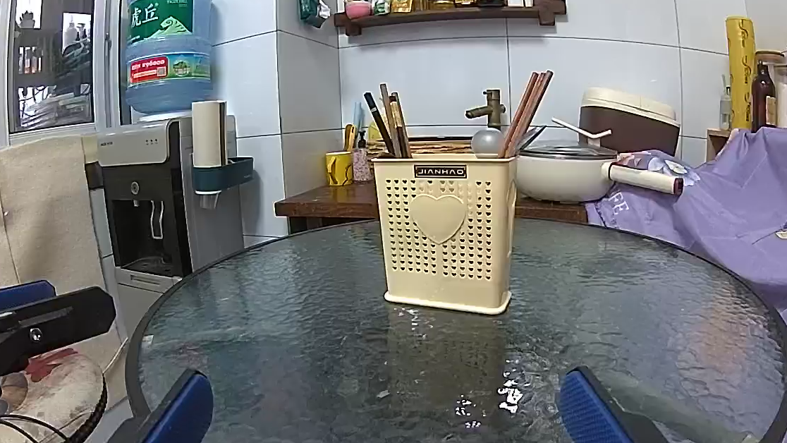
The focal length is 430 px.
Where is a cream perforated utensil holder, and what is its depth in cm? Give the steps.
Location: (446, 211)
Edge pixels: (444, 154), (446, 307)
Size in pixels = sqrt((446 - 444)^2 + (307 - 154)^2) = 153 px
Actual size: about 15.8 cm
Depth = focal length * actual size / size in pixels = 430 * 15.8 / 153 = 44.4 cm
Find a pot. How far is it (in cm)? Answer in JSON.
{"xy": [567, 172], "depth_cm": 90.6}
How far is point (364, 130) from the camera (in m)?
1.482
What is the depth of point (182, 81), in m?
1.023
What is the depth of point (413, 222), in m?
0.440
